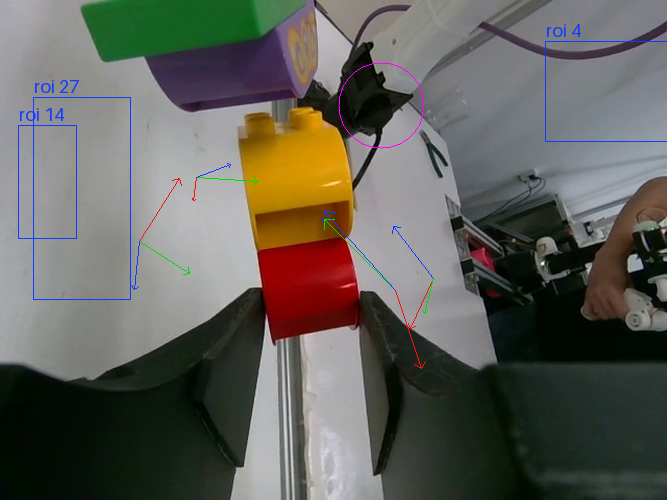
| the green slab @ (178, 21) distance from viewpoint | 2.9 in |
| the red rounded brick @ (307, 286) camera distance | 5.4 in |
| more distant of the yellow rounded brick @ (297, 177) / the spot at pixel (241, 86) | The yellow rounded brick @ (297, 177) |
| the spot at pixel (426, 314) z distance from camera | 27.0 in |
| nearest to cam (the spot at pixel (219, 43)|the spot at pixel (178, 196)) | The spot at pixel (219, 43) |
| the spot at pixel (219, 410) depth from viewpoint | 3.5 in |
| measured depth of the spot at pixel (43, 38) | 12.9 in |
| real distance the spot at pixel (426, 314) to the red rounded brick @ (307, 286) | 23.0 in |
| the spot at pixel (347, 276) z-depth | 5.5 in |
